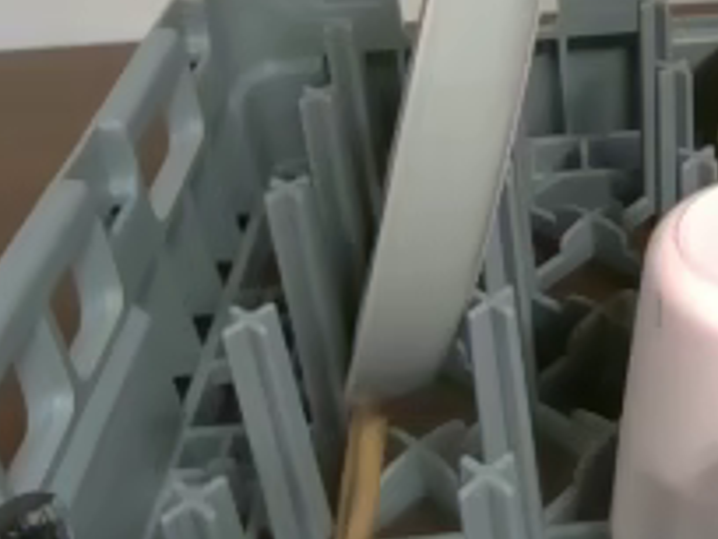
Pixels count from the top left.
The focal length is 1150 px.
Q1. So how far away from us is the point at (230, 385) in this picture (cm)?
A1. It's about 39 centimeters away.

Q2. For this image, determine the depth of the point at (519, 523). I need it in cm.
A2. The depth is 23 centimeters.

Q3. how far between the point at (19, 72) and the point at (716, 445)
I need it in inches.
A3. The distance is about 20 inches.

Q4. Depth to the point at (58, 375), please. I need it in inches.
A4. Roughly 12 inches from the viewpoint.

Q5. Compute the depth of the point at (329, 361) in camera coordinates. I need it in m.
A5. It's roughly 0.34 meters from the lens.

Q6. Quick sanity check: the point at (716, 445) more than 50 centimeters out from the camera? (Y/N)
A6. N

